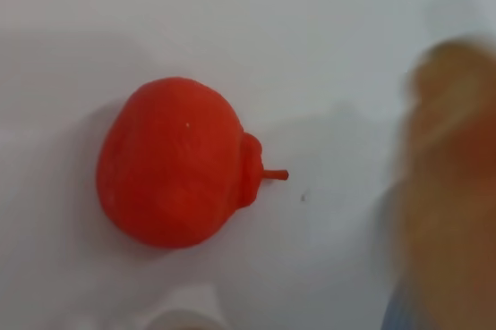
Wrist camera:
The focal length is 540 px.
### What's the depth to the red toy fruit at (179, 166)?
24.2cm

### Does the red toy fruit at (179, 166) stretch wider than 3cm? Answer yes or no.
yes

